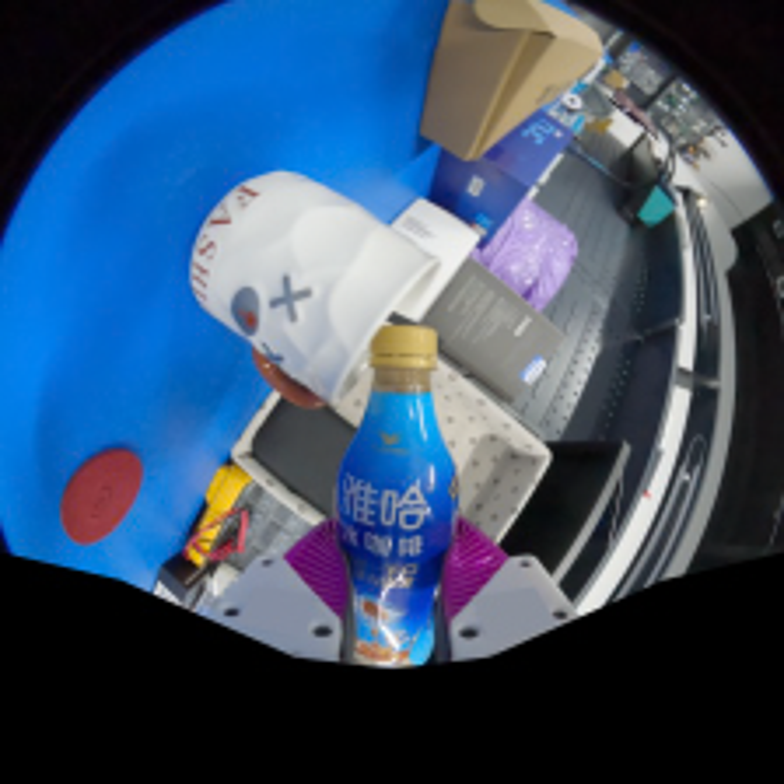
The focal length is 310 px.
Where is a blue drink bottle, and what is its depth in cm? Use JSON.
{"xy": [393, 509], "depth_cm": 9.9}
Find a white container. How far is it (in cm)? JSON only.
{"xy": [323, 274], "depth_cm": 9.6}
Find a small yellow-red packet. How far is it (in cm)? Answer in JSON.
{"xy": [222, 512], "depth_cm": 31.0}
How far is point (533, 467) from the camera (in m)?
0.389
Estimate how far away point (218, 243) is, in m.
0.095
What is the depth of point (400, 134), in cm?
17.4
